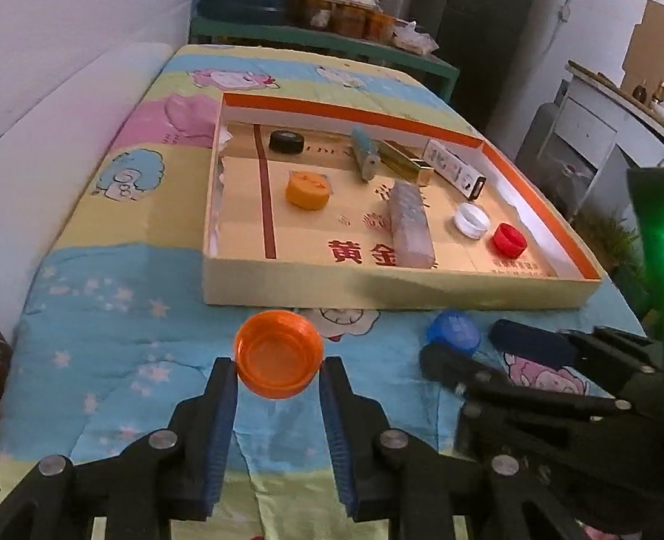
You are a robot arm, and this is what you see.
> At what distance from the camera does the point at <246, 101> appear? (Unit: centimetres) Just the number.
31.9
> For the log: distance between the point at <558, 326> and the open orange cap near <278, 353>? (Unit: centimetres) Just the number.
22.2
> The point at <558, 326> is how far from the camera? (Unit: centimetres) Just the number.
24.1
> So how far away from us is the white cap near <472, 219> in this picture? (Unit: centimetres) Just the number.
28.6
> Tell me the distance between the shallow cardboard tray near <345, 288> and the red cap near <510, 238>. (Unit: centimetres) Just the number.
18.4
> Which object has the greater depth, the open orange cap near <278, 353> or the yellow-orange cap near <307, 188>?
yellow-orange cap
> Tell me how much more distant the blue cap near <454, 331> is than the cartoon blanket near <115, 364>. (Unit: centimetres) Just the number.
5.2
